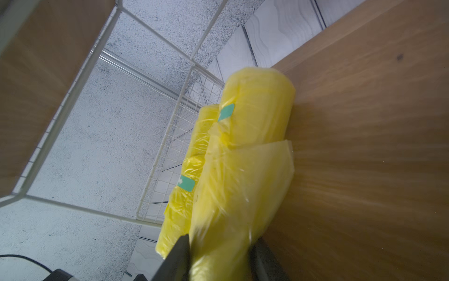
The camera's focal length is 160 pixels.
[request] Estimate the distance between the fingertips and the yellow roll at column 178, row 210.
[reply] 2.1 inches
